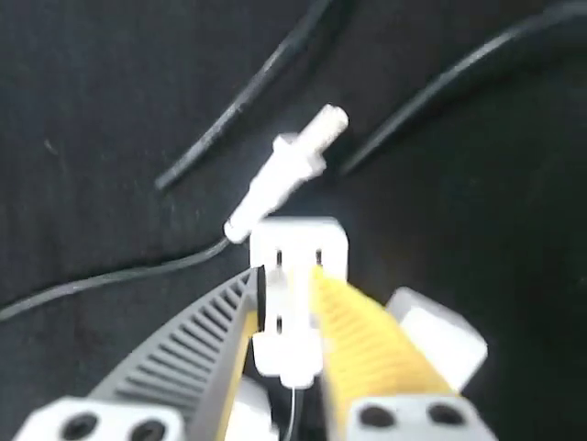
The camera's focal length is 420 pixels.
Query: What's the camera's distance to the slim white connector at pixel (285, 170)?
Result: 11.8 centimetres
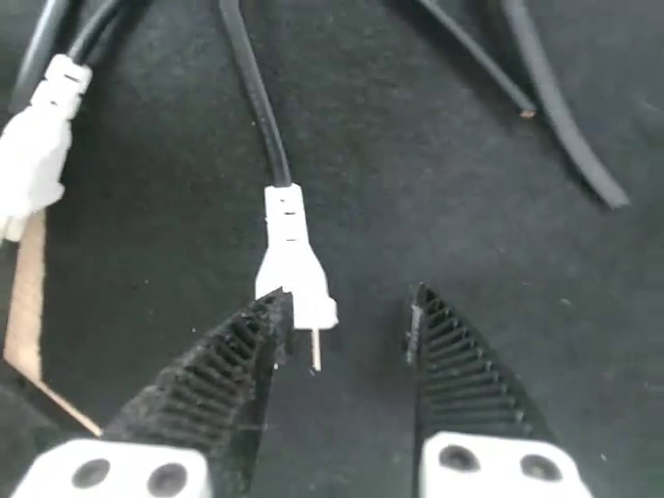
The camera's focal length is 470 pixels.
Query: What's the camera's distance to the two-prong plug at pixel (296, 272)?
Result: 12.9 centimetres
